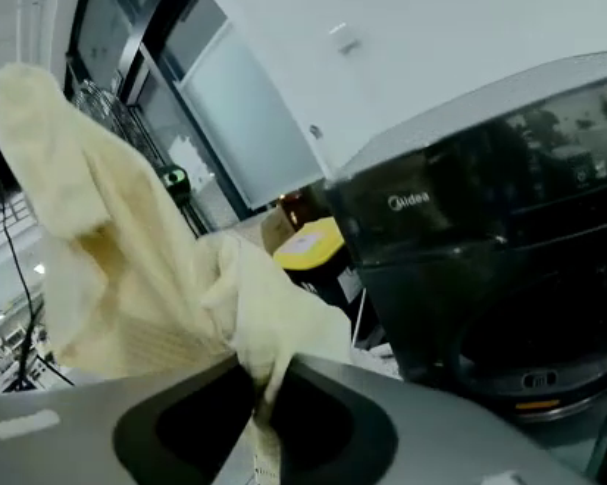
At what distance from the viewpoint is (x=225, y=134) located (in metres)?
1.566

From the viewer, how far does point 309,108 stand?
0.925m

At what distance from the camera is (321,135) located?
523mm

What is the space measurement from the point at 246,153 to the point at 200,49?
93.4 centimetres

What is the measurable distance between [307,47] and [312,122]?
0.330 metres

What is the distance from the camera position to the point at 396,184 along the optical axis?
243 millimetres

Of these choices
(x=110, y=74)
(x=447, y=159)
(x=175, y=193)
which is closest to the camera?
(x=447, y=159)

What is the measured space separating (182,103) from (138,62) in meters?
0.759

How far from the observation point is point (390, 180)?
0.244 metres

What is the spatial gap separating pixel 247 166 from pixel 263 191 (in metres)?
0.235

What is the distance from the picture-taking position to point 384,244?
0.963 ft

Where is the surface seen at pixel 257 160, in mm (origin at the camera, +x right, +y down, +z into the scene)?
(-329, -615, 1585)

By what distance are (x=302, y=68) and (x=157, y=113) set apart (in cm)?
171.5

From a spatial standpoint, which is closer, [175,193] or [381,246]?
[381,246]

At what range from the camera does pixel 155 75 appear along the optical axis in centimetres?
137.5

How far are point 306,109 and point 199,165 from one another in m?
1.299

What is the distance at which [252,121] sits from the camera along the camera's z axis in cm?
142.5

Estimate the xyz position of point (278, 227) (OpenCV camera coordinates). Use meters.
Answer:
(-0.154, -0.097, 1.377)

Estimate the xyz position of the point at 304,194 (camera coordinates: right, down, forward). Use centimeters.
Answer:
(1.6, -36.5, 168.6)

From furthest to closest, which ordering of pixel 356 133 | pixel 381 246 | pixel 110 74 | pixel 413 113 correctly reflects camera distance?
pixel 110 74
pixel 356 133
pixel 413 113
pixel 381 246

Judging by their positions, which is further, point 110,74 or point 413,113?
point 110,74

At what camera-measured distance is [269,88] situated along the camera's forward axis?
1.253m
